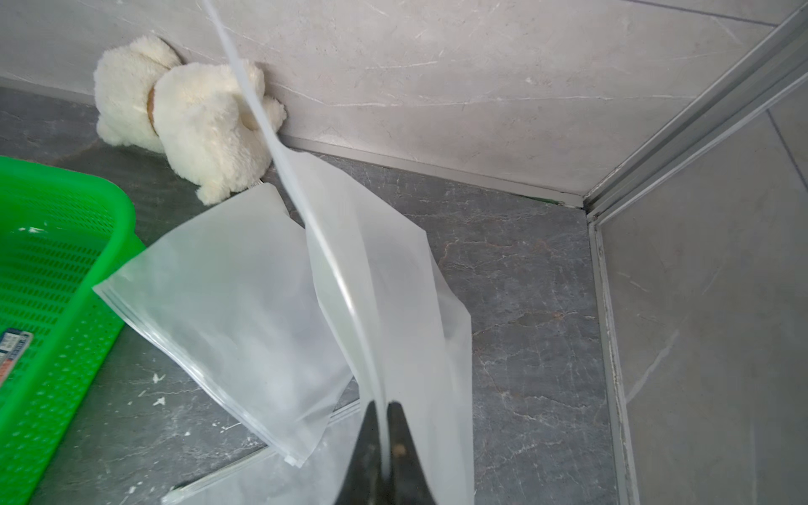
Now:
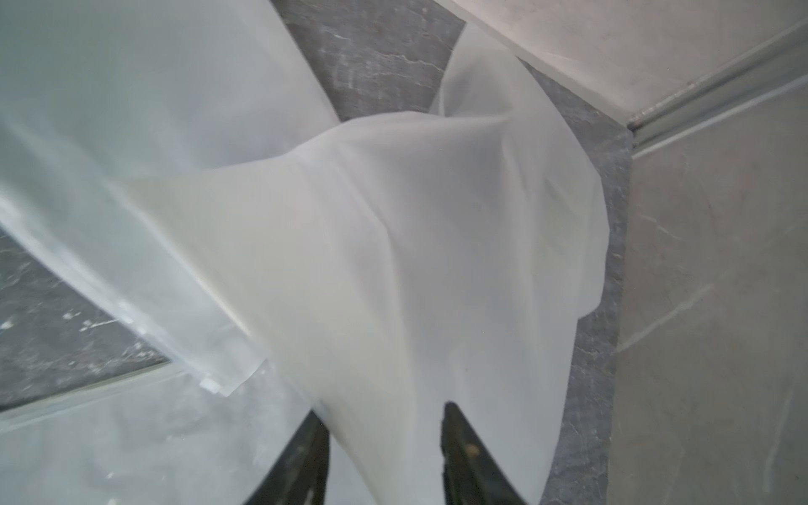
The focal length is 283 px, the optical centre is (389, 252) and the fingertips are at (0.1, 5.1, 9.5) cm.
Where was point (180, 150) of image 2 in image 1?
[266, 323]
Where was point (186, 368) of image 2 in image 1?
[276, 449]
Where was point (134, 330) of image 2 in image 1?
[249, 428]
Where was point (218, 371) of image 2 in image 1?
[294, 450]
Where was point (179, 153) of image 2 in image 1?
[266, 325]
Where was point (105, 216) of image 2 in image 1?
[236, 367]
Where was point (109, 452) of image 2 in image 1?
out of view
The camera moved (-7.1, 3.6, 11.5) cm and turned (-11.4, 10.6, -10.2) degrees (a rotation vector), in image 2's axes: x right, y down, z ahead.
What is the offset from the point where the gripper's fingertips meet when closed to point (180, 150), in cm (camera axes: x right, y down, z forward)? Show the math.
In image 1: (266, 323)
Lens distortion: small, but non-square pixels can throw off triangulation
Depth by eye ≈ 15.6 cm
Right of the camera ≈ -11.5 cm
Down from the camera ≈ -5.3 cm
Offset = (right, down, depth) - fingertips = (-11.5, -5.3, 15.6) - (0.1, 5.1, 9.5) = (-11.6, -10.4, 6.1) cm
Between the fingers? no
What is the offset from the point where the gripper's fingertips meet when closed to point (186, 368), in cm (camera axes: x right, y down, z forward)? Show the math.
In image 1: (276, 449)
Lens distortion: small, but non-square pixels can throw off triangulation
Depth by eye ≈ 16.9 cm
Right of the camera ≈ -12.1 cm
Down from the camera ≈ 6.4 cm
Offset = (right, down, depth) - fingertips = (-12.1, 6.4, 16.9) - (0.1, 5.1, 9.5) = (-12.2, 1.3, 7.4) cm
Between the fingers? no
